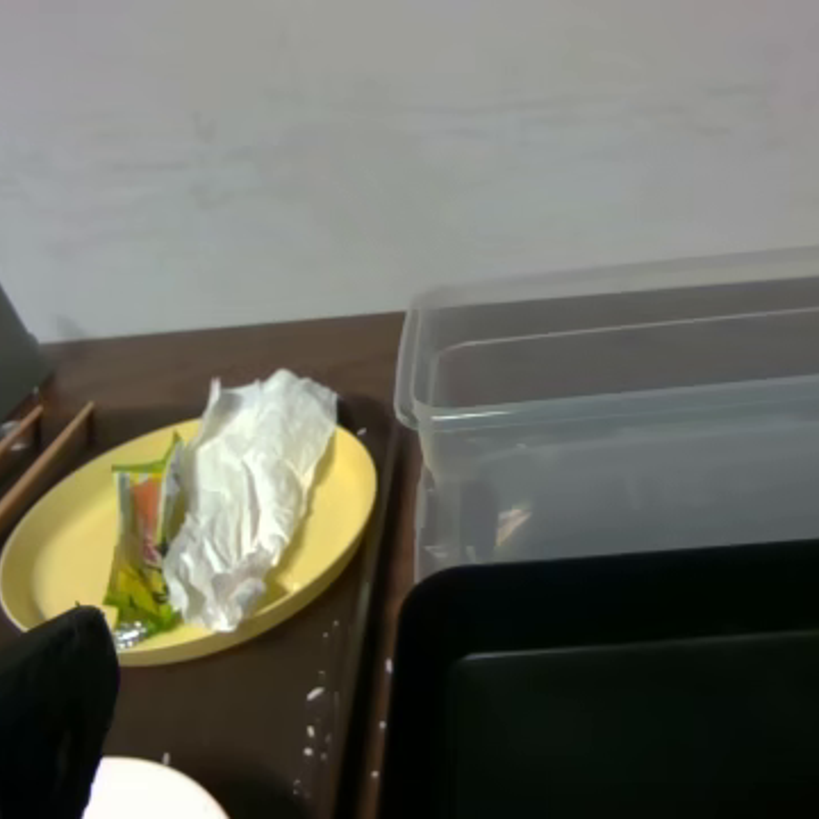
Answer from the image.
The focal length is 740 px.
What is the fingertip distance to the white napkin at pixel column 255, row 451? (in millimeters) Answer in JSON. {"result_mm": 320}
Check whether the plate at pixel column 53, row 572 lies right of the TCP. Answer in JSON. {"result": false}
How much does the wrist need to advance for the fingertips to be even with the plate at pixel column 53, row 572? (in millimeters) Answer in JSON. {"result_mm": 224}
